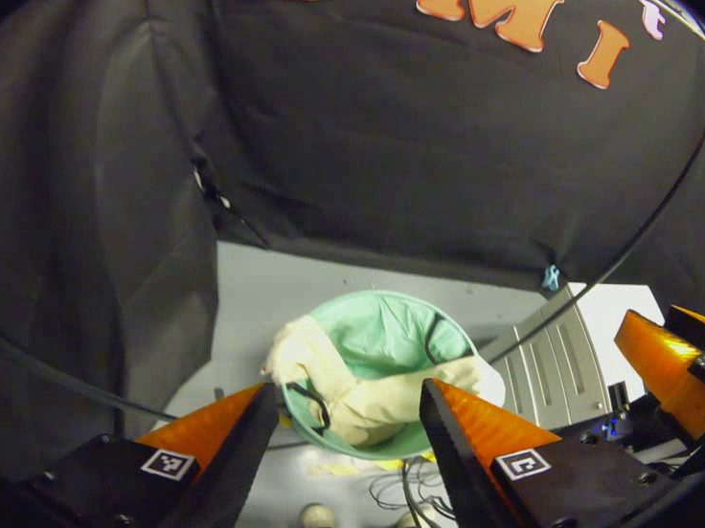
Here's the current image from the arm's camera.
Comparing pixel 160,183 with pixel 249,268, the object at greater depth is pixel 249,268.
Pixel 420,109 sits 0.68 m from the camera.
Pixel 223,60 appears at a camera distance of 0.59 m.
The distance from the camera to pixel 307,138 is 0.77 m.
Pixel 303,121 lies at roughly 0.73 m from the camera.
